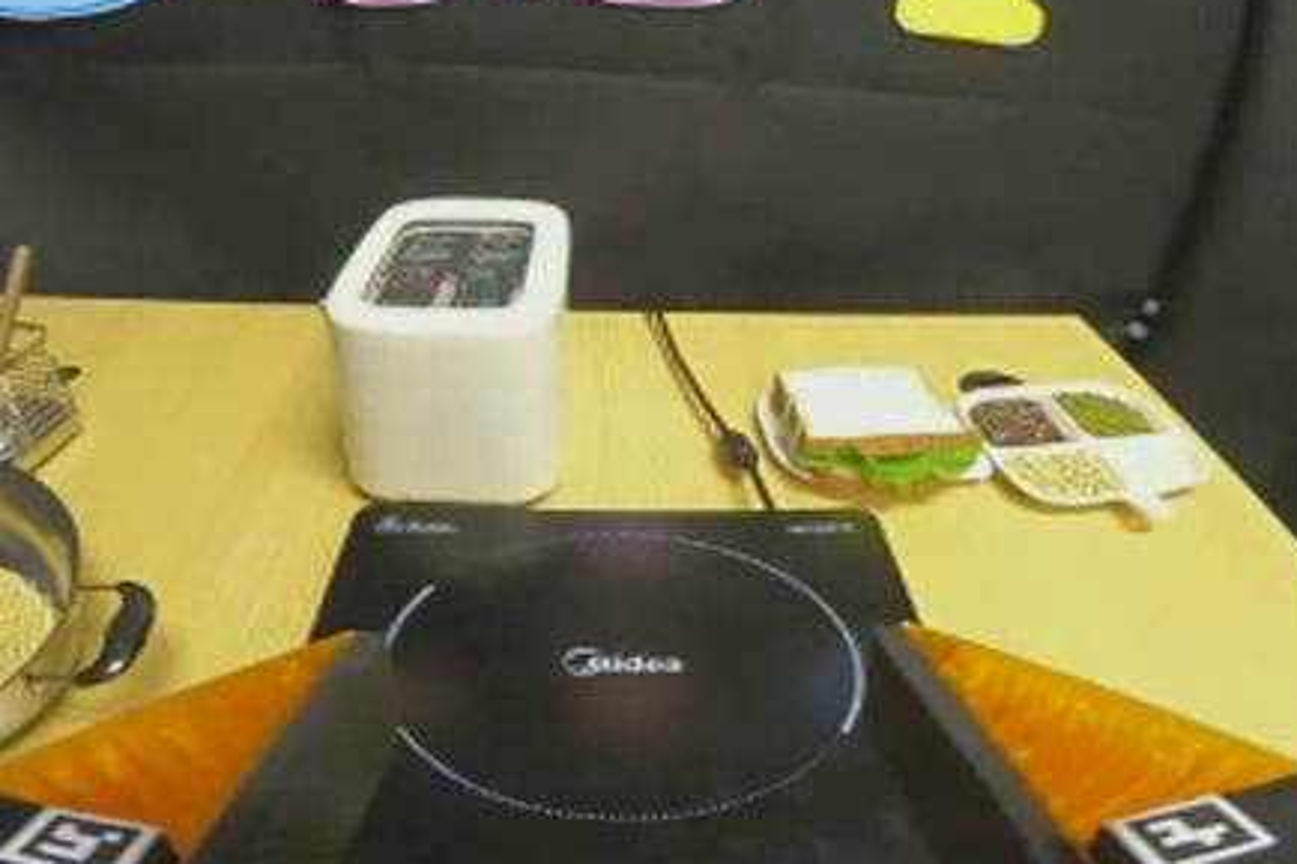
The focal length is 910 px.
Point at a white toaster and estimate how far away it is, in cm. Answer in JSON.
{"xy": [446, 348], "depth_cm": 44.0}
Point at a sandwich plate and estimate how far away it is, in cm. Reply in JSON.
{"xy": [865, 426], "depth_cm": 51.3}
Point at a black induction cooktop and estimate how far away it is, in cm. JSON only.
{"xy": [623, 686], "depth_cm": 33.6}
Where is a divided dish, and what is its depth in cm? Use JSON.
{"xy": [1086, 443], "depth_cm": 55.4}
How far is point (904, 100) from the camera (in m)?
0.775
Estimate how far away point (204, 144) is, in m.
0.756
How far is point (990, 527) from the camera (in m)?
0.484
